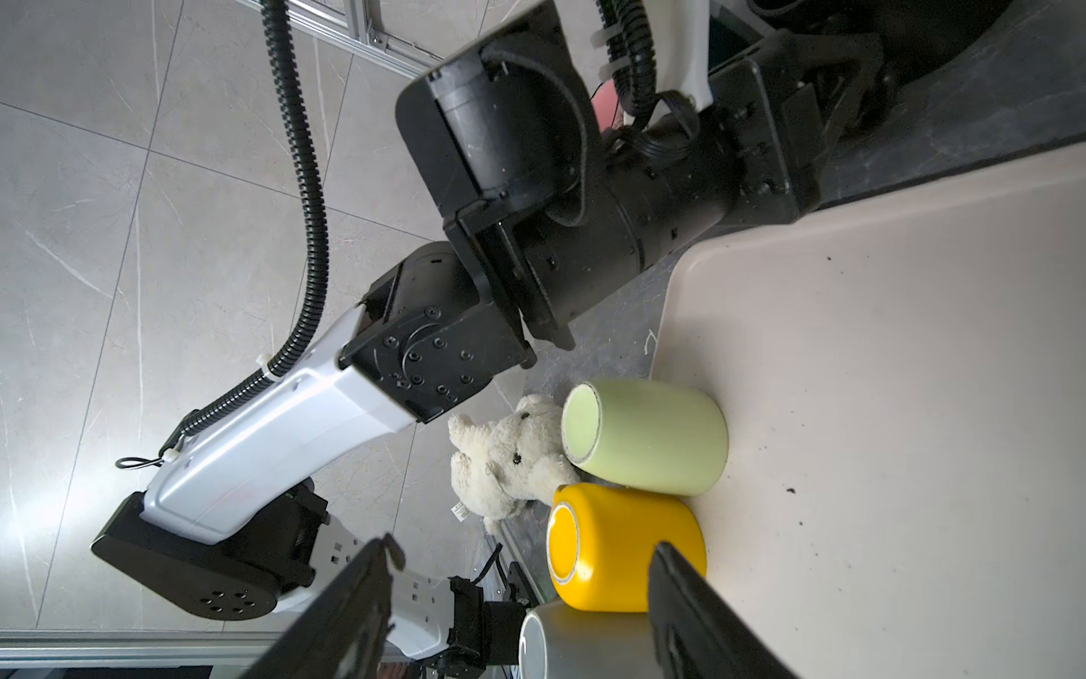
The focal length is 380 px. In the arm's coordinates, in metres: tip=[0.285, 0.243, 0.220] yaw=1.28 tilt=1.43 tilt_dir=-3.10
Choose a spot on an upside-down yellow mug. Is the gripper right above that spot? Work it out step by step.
Upside-down yellow mug: at (623, 552)
Where the gripper would land: (979, 615)
Gap right in the picture ≈ -0.135 m
Gap up in the picture ≈ 0.048 m
Picture right, in the arm's axes = (cos(yaw), sin(yaw)) = (cos(1.28), sin(1.28)) = (0.287, 0.958)
Picture up, in the arm's axes = (-sin(yaw), cos(yaw)) = (-0.958, 0.287)
Move = gap right * picture right + gap up * picture up = -0.135 * (0.287, 0.958) + 0.048 * (-0.958, 0.287) = (-0.085, -0.116) m
Target = tip + move = (0.285, 0.243) + (-0.085, -0.116) = (0.200, 0.127) m
Distance to move = sqrt((-0.085)^2 + (-0.116)^2) = 0.144 m
Lined up (within 0.02 m)? 0.144 >= 0.02, so no
